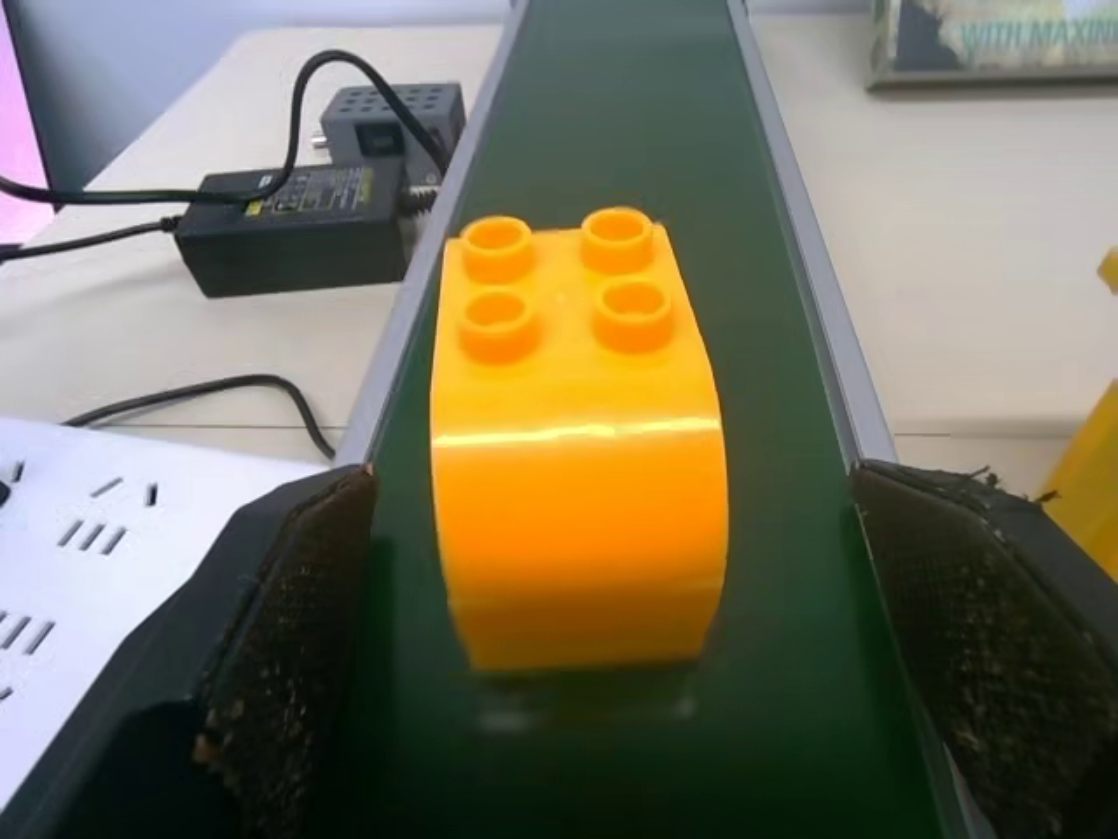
Q: Which direction, right or left, would a robot push the black power brick near (296, 229) to get it to the yellow-orange block near (580, 446)?
A: right
Q: Is the yellow-orange block near (580, 446) narrow enough to fit in a gripper that opens to 1 cm?
A: no
Q: From where the camera sits, is the black power brick near (296, 229) closer or farther than the yellow-orange block near (580, 446)?
A: farther
Q: Does the black power brick near (296, 229) need to move down or up in the image so that it reaches the yellow-orange block near (580, 446)?
A: down
